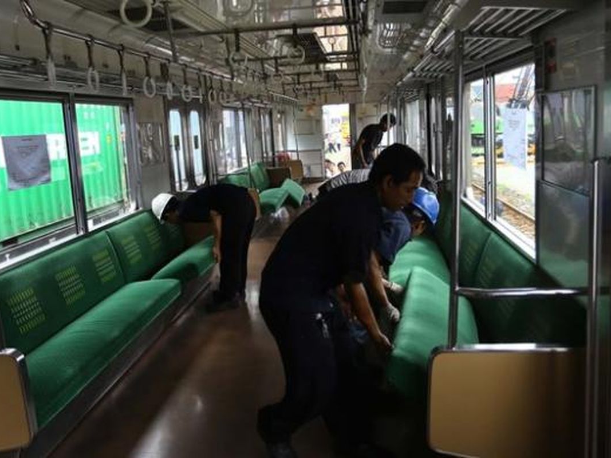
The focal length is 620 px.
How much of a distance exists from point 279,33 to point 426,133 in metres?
3.36

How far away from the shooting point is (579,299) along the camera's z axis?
2.50 metres

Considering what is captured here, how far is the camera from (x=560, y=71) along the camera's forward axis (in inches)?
111

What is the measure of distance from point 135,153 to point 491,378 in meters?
4.63

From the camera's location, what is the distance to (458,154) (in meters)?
2.10

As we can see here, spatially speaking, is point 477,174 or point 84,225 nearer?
point 84,225

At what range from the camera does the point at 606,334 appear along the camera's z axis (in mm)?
2070

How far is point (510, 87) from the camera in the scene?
429cm

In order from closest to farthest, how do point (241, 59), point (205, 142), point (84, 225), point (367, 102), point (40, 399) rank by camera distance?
point (40, 399) → point (84, 225) → point (241, 59) → point (205, 142) → point (367, 102)

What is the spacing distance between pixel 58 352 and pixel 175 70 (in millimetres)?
4582

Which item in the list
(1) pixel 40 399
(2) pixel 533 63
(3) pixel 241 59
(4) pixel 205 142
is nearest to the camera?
(1) pixel 40 399

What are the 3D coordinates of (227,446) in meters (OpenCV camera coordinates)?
(-0.40, 1.10, 3.13)

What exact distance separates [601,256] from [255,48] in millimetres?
4701

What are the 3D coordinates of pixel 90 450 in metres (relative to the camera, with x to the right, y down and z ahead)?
(-1.09, 1.13, 3.15)

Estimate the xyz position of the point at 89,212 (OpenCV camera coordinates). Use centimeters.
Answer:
(-183, -14, 525)

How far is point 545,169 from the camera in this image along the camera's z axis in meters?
3.07

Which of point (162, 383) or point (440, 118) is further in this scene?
point (440, 118)

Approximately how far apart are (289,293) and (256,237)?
21.8 ft

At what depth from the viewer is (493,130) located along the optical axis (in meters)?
4.78

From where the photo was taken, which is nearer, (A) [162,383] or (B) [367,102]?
(A) [162,383]

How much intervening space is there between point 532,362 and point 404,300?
1.37 metres

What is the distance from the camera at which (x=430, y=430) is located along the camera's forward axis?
2210 mm

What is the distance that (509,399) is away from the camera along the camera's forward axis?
2159 mm
